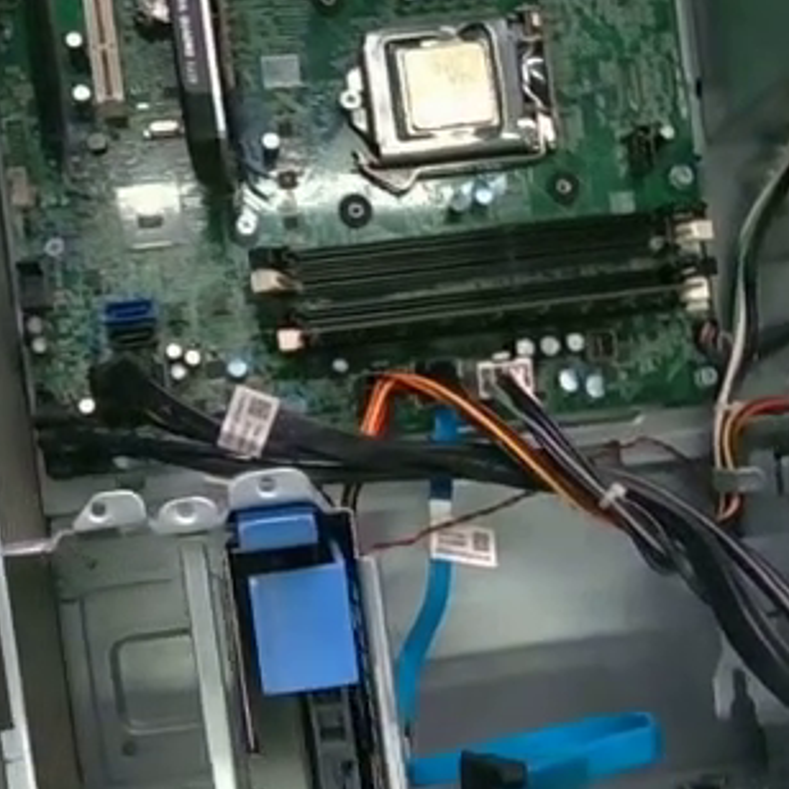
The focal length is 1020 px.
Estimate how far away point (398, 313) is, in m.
0.352
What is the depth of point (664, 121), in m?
0.364
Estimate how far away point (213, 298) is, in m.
0.355
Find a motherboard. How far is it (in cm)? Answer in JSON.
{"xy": [324, 144], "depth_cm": 35.7}
